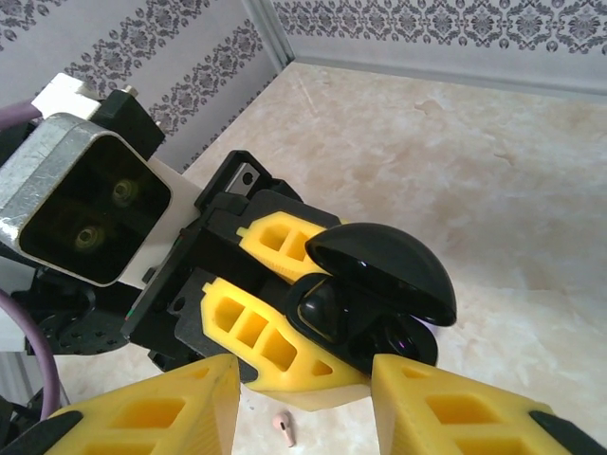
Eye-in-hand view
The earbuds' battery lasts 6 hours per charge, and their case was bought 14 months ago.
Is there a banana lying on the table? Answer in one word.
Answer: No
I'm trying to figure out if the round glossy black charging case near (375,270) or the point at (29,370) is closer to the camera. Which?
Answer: The round glossy black charging case near (375,270).
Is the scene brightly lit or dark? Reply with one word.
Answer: Bright
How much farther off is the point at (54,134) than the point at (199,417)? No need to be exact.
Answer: Roughly 42 millimeters.
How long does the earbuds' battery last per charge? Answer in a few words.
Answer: 6 hours
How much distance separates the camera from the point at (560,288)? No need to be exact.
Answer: Roughly 351 millimeters.
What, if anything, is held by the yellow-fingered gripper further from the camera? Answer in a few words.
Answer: An open black earbud case
